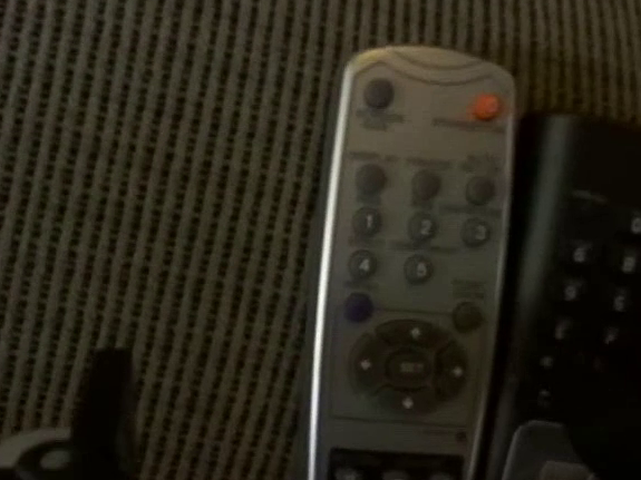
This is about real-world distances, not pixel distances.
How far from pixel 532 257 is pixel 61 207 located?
121 mm

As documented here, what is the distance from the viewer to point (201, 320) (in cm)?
21.7

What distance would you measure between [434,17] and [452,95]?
4.0 cm

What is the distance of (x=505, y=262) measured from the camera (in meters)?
0.217

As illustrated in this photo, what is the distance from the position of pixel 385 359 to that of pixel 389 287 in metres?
0.018

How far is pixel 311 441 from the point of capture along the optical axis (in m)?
0.207

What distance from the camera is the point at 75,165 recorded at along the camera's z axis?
20.7cm

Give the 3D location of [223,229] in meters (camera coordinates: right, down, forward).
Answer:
(-0.026, -0.003, 0.218)

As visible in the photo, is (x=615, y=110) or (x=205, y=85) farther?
(x=615, y=110)

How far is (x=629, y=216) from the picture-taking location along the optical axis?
0.717ft

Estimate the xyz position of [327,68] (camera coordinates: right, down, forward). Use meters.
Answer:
(0.001, -0.047, 0.228)

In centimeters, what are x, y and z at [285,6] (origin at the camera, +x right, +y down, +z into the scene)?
(-1.0, -6.4, 22.8)

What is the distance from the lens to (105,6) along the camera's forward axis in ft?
0.697

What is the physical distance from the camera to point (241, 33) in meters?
0.223

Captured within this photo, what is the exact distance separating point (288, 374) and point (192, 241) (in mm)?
45

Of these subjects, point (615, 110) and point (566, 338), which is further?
point (615, 110)

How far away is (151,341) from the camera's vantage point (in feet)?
0.706

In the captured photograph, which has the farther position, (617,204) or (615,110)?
(615,110)

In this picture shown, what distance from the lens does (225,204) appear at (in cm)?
21.9

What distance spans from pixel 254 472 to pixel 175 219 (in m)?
0.073

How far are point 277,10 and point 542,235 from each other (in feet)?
0.301
